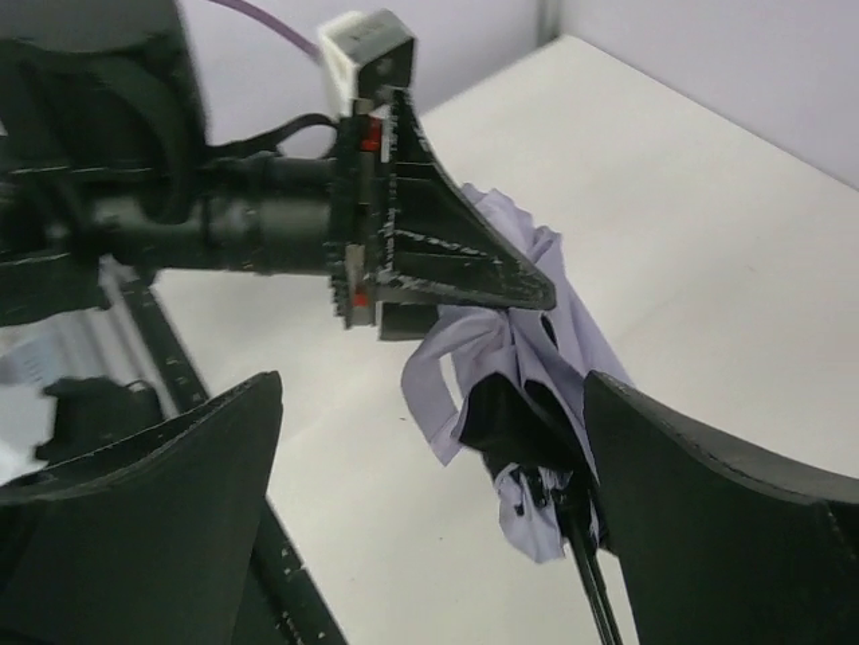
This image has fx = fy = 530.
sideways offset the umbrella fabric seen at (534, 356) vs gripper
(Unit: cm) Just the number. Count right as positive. 4.4
